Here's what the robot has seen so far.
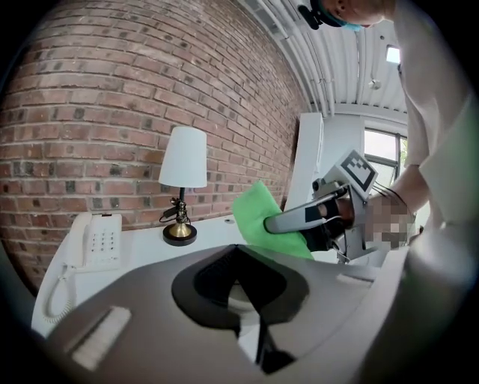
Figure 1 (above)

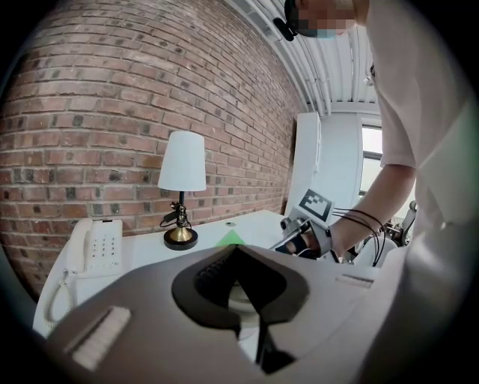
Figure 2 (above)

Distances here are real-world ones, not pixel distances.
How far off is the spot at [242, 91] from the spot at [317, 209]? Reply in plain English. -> Straight-line distance, the spot at [317, 209] to the spot at [242, 91]: 0.808 metres.
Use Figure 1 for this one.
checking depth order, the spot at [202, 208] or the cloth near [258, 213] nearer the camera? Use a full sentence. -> Between the spot at [202, 208] and the cloth near [258, 213], the one more in the foreground is the cloth near [258, 213].
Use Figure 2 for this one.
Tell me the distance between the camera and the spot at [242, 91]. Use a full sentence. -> The spot at [242, 91] sits 0.599 metres from the camera.
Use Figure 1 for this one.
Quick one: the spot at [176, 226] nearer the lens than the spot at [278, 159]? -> Yep
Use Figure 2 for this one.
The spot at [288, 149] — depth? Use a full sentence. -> The photo places the spot at [288, 149] at a depth of 1.289 metres.
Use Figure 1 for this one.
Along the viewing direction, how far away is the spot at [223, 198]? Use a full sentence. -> The spot at [223, 198] is at a depth of 0.670 metres.
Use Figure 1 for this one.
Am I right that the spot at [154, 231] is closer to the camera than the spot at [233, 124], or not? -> Yep
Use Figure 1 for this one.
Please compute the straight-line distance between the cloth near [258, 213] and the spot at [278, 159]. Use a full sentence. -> The estimated distance from the spot at [278, 159] to the cloth near [258, 213] is 1.066 metres.
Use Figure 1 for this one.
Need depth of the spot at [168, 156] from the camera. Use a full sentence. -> The z-distance from the camera to the spot at [168, 156] is 0.288 metres.
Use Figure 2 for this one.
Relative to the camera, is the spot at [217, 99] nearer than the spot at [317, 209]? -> Nope
